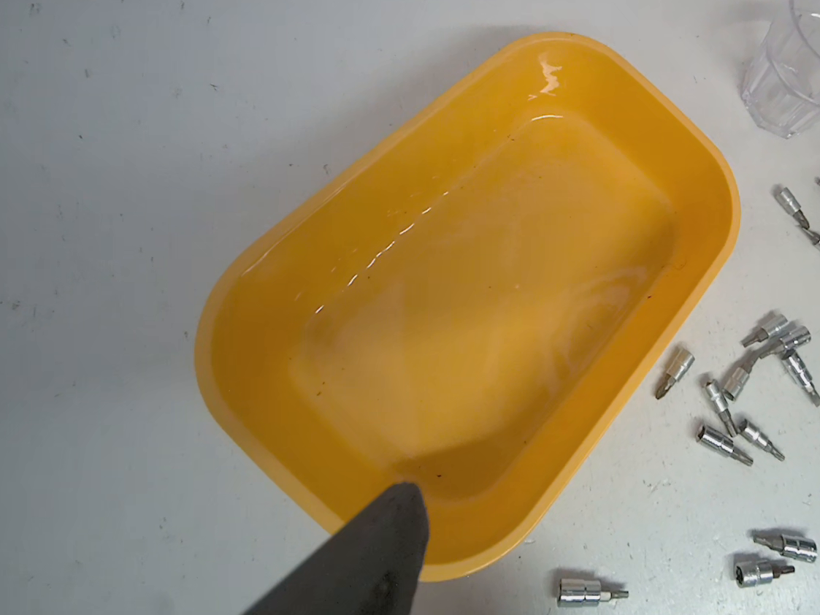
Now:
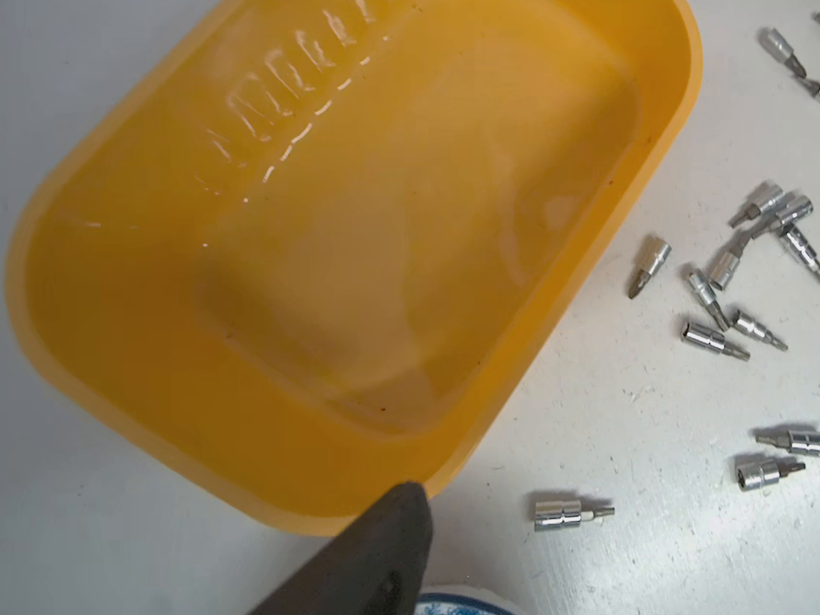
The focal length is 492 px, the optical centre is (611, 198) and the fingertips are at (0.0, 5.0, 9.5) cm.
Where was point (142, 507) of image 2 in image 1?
[215, 544]
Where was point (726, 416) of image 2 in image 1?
[729, 515]
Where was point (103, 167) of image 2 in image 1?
[280, 246]
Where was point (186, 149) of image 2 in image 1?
[330, 236]
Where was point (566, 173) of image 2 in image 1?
[614, 285]
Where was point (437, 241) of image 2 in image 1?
[502, 331]
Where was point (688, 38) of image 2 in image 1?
[731, 197]
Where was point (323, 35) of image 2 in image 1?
[443, 156]
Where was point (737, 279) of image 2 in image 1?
[746, 392]
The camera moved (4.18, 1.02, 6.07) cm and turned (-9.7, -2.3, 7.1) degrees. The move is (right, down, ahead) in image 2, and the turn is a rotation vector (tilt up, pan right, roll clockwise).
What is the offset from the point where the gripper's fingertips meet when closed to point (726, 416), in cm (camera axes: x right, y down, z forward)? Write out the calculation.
In image 1: (729, 515)
Lens distortion: small
Without the rotation = (729, 515) rotated by (9.7, 2.3, -7.1) degrees = (770, 394)
Parallax in x = 770 − 726 = 44 px
Pixels from centre = 770 − 611 = 159 px
Depth = (focal length × move right − pixels from centre × move ahead) / parallax = (492 × 4.18 − 159 × 6.07) / 44 = (2056.56 − 965.13) / 44 = 1091.43 / 44 = 24.8 cm
Right of the camera ≈ 5.8 cm
Down from the camera ≈ 10.2 cm
From the fingertips = (right, down, depth) − fingertips = (5.8, 10.2, 24.8) − (0.0, 5.0, 9.5) = (5.8, 5.2, 15.3) cm
If I closed now, would that point be between the fingertips? no
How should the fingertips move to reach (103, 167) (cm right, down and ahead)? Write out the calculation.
In image 1: (280, 246)
Lens distortion: small
Without the rotation = (280, 246) rotated by (9.7, 2.3, -7.1) degrees = (314, 201)
Parallax in x = 314 − 103 = 211 px
Pixels from centre = 314 − 611 = -297 px
Depth = (focal length × move right − pixels from centre × move ahead) / parallax = (492 × 4.18 − (-297) × 6.07) / 211 = (2056.56 − (-1802.79)) / 211 = 3859.35 / 211 = 18.3 cm
Right of the camera ≈ -19.1 cm
Down from the camera ≈ -1.1 cm
From the fingertips = (right, down, depth) − fingertips = (-19.1, -1.1, 18.3) − (0.0, 5.0, 9.5) = (-19.1, -6.1, 8.8) cm
If I closed now, would that point be between the fingertips? no
